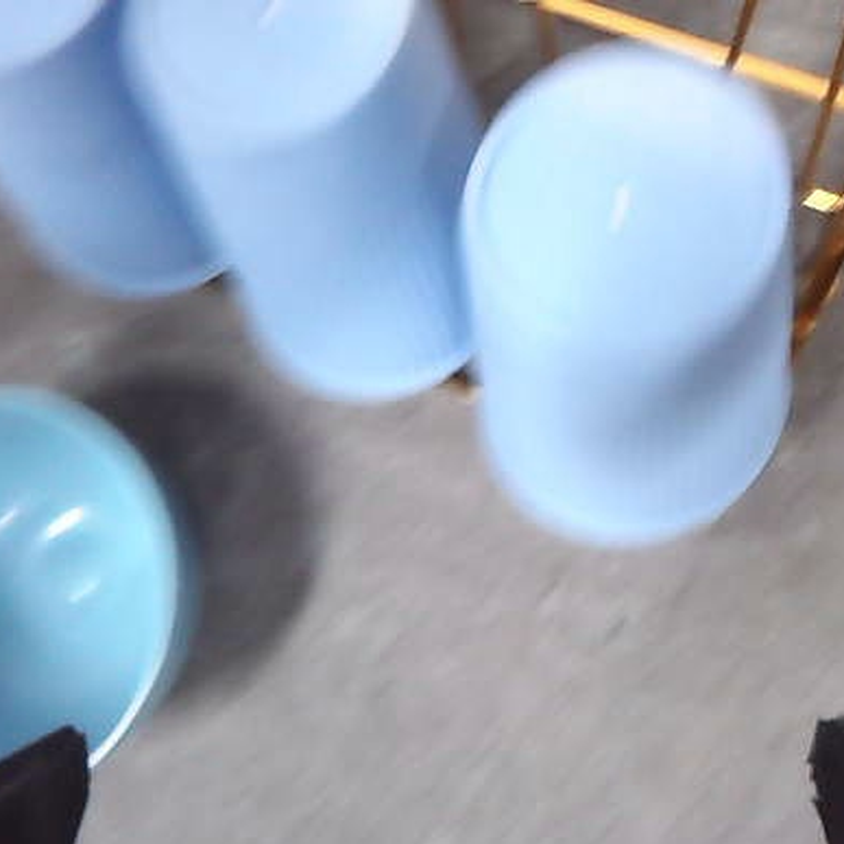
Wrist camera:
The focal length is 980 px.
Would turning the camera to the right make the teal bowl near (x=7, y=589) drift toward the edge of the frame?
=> Yes.
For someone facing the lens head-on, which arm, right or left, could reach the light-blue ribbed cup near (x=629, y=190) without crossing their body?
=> Left.
